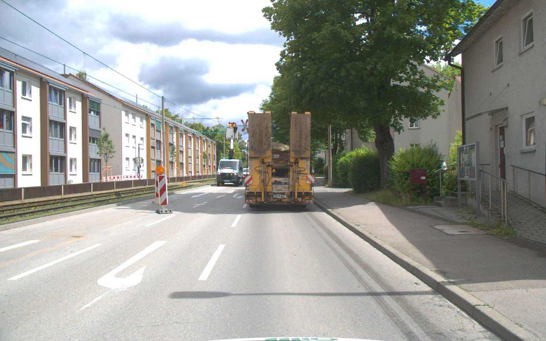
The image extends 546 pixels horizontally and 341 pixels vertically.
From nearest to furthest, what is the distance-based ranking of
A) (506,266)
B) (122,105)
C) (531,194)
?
(506,266) < (531,194) < (122,105)

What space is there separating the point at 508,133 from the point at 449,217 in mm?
4191

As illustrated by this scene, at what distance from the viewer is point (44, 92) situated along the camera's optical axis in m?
35.2

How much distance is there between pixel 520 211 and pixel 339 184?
2316 cm

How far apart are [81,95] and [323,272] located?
40.5m

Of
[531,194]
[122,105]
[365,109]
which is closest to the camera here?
[531,194]

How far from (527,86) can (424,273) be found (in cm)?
916

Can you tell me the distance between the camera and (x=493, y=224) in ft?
35.0

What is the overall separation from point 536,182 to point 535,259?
22.0 ft

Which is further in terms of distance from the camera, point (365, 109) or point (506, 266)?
point (365, 109)

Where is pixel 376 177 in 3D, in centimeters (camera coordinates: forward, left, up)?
(2351, -507, -46)

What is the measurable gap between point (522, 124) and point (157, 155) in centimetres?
5611

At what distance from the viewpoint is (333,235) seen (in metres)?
10.8

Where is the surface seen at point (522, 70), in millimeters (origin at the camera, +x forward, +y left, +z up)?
(13541, -7222, 2722)

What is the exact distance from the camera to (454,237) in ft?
30.2

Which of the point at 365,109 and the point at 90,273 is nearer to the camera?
the point at 90,273

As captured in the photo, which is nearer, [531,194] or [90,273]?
[90,273]

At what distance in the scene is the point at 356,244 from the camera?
9566mm

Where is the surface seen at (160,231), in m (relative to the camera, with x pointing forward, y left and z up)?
(11.52, 2.93, -1.52)

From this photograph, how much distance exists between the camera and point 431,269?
6543 millimetres

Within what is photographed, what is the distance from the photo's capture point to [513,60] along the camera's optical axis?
14218mm

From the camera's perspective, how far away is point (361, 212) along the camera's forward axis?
15.2 meters

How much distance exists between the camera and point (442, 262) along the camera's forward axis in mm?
7040
